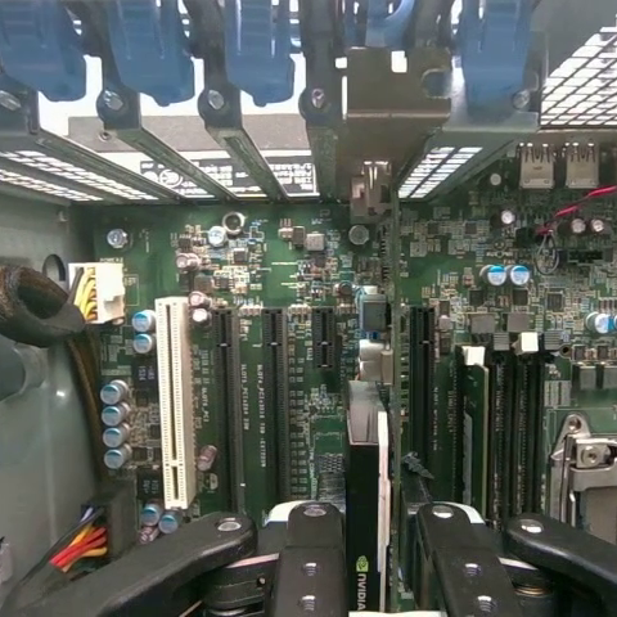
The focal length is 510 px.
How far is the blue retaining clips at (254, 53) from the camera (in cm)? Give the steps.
True span ≈ 1.1 cm
Edge pixels: (225, 53), (289, 53)
Span in pixels = 289 - 225 = 64 px
Depth = focal length · true span / span in pixels = 510 · 1.1 / 64 = 8.8 cm
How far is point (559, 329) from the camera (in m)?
0.215
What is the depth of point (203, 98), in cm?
9.8
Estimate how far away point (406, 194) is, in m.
0.192
